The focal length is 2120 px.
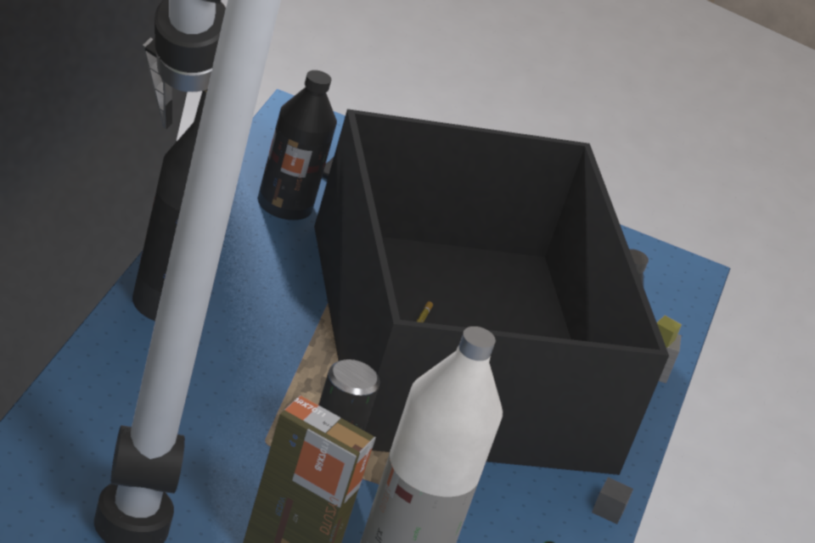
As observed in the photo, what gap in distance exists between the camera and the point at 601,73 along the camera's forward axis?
179.46 inches

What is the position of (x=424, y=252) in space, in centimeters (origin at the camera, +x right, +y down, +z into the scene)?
(2.1, -2.3, 255.5)

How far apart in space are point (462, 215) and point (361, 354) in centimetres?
36.3

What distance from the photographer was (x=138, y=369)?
2.246 m

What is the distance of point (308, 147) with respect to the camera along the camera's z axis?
2483 mm

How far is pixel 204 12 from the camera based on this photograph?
1.966 meters

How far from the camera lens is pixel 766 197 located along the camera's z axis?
4.310m

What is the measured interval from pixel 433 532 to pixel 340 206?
1.789 feet

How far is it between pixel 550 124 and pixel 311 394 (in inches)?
83.56

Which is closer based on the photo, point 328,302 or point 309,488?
point 309,488

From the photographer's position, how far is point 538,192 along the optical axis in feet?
8.369

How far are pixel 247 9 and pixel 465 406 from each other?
42.2 cm

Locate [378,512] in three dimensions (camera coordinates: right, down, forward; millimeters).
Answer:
(-28, 229, 2011)

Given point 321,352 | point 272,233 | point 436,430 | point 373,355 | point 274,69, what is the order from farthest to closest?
point 274,69 > point 272,233 > point 321,352 > point 373,355 > point 436,430

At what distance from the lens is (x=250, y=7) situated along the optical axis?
1.741m

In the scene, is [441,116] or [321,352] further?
[441,116]

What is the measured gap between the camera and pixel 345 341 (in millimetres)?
2325
